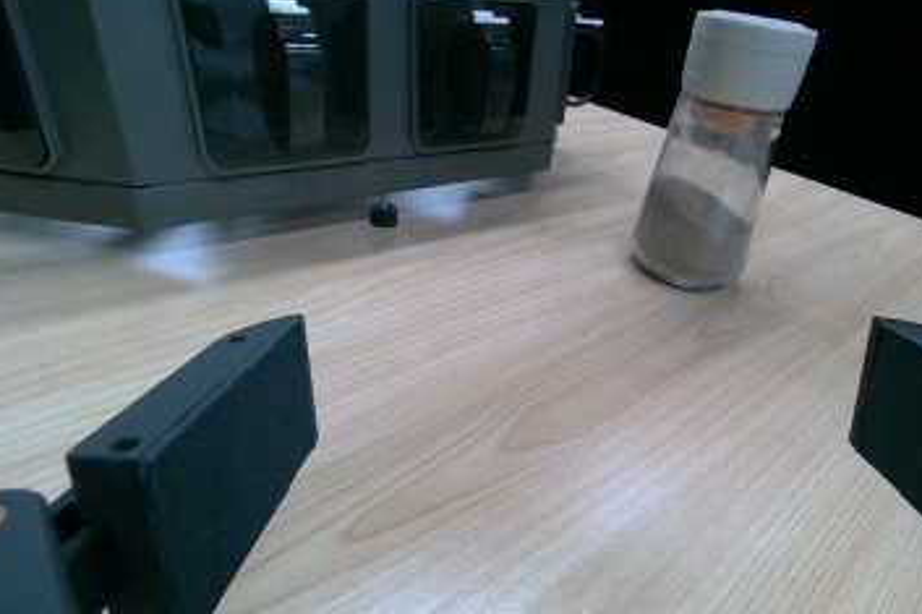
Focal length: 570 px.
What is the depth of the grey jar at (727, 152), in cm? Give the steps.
True span: about 5.6 cm
Edges: (667, 135), (770, 165)
Apparent span = sqrt((770 - 667)^2 + (165 - 135)^2) = 107 px
Distance = focal length * true span / apparent span = 570 * 5.6 / 107 = 29.8 cm
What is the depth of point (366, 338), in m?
0.247
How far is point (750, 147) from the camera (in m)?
0.291
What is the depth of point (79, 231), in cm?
29.9
